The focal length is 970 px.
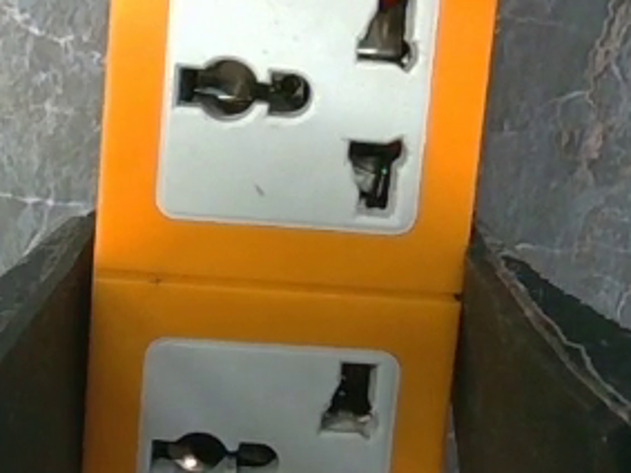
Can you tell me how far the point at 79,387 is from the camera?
12.1 cm

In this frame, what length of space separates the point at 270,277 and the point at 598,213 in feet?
0.21

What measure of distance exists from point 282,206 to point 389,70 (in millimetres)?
21

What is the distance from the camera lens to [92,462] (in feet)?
0.41

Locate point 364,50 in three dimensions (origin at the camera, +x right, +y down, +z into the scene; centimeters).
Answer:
(0.6, -2.3, 11.5)

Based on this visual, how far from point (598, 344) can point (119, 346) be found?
0.191 ft

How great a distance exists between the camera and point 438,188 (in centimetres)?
12.0

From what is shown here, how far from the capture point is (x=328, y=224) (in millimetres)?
120

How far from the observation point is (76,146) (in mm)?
151

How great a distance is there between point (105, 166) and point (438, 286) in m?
0.04

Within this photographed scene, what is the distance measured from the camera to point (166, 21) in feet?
0.37

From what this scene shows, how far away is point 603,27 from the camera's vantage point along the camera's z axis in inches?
6.02

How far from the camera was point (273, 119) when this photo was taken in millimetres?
116

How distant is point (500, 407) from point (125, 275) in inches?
1.85

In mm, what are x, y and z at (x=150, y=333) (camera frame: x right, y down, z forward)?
(-21, 12, 122)

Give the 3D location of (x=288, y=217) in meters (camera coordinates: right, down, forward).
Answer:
(-0.003, -0.003, 0.119)

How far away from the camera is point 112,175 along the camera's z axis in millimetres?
117

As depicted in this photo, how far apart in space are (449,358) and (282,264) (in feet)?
0.08
